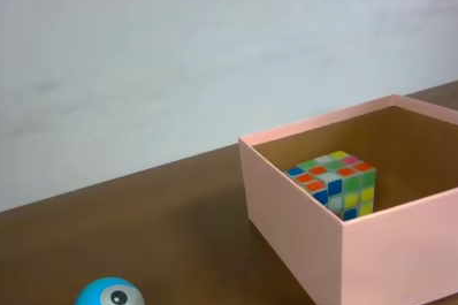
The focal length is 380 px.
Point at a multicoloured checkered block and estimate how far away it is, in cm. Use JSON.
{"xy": [336, 177], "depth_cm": 36.7}
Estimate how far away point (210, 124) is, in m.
0.619
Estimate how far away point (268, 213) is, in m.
0.363
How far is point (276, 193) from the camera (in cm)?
32.5
